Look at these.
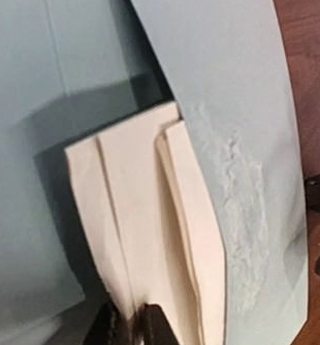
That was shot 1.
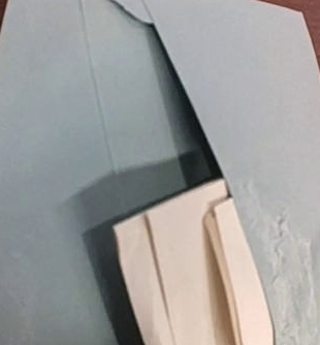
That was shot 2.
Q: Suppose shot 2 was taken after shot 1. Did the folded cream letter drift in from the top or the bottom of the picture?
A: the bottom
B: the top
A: B
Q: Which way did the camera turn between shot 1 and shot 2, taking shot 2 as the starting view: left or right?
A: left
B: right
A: B
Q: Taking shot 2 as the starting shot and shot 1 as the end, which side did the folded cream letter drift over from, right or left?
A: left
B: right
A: B
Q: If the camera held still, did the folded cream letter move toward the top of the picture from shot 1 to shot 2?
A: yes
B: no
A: B
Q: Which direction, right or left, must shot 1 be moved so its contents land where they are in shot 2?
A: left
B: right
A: B
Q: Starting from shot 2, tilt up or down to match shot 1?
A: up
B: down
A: B
